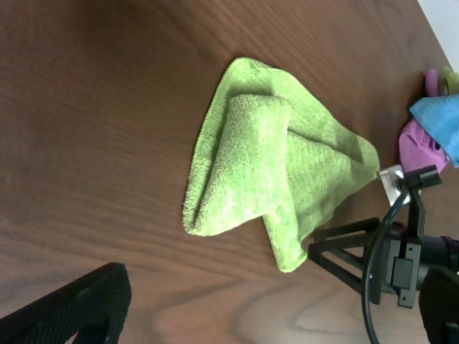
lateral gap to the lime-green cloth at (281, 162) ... Right 10 mm.
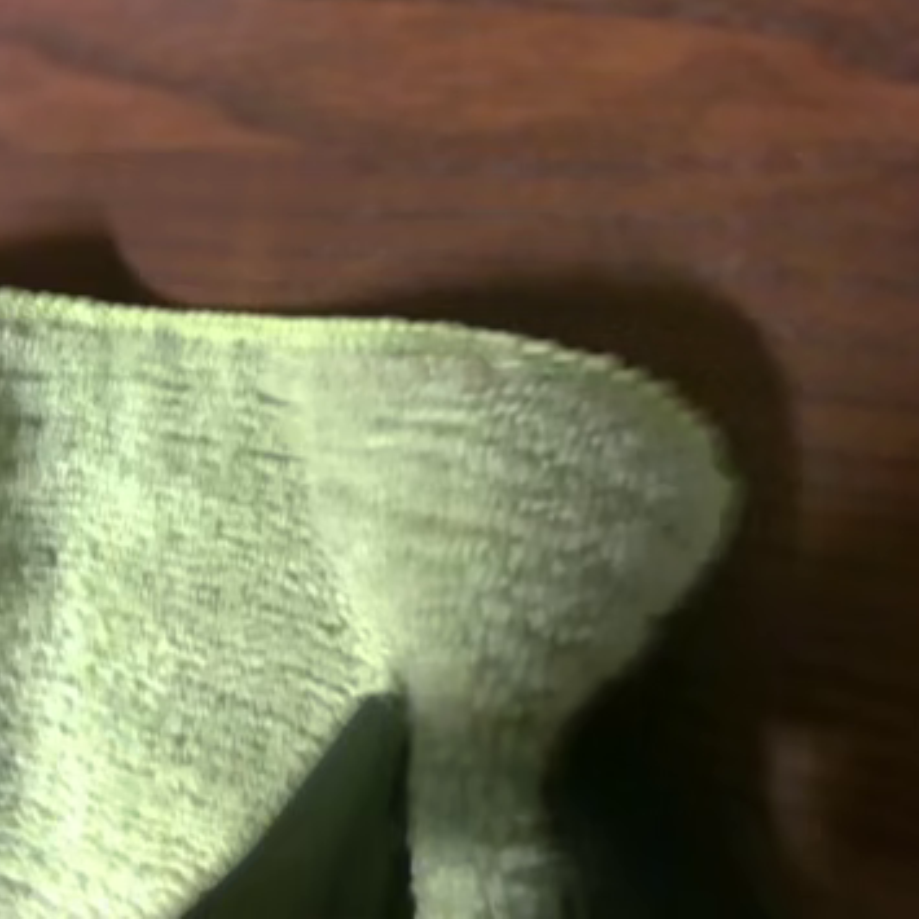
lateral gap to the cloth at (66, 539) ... Left 67 mm.
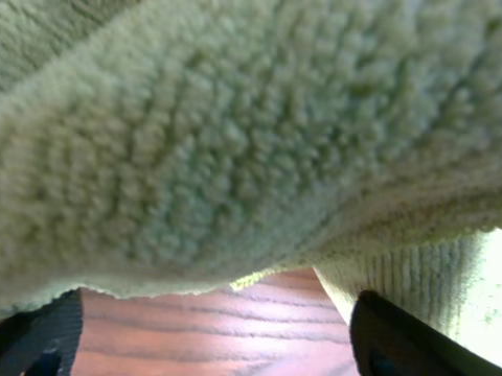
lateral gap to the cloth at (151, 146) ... Left 9 mm.
